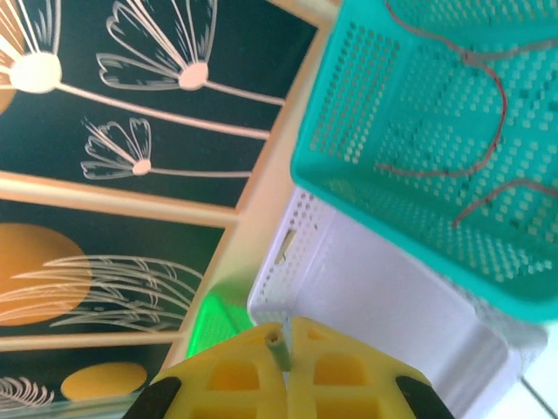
Check whether the distance from the camera to the teal basket seen at (349, 105) exceeds 700 mm.
No
Find the depth of the surface at (143, 379). A rough figure will do.
Roughly 840 mm
Tell me the distance from the viewpoint to the surface at (318, 43). A rough figure will do.
Roughly 464 mm
How far from the surface at (79, 133) is the teal basket seen at (349, 105)? A rough figure will do.
Roughly 351 mm
